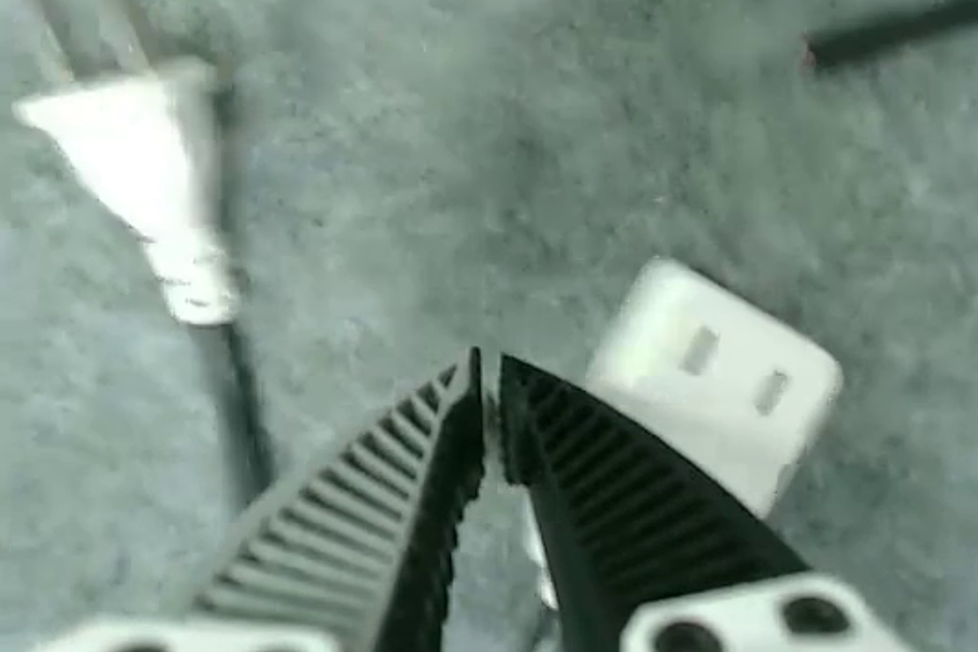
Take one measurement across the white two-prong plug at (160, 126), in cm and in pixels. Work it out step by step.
Physical size ≈ 2.2 cm
Edge pixels: (86, 185), (218, 82)
Size in pixels = √((218 − 86)² + (185 − 82)²) = 167 px
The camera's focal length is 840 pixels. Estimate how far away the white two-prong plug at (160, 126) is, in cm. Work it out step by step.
Distance = focal length × physical size / size in pixels = 840 × 2.2 / 167 = 11.1 cm
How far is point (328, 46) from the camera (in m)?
0.119
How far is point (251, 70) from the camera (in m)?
0.120
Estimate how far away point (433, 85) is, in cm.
12.0
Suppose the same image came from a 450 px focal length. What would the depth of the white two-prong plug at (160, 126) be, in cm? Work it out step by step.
Distance = focal length × physical size / size in pixels = 450 × 2.2 / 167 = 5.9 cm
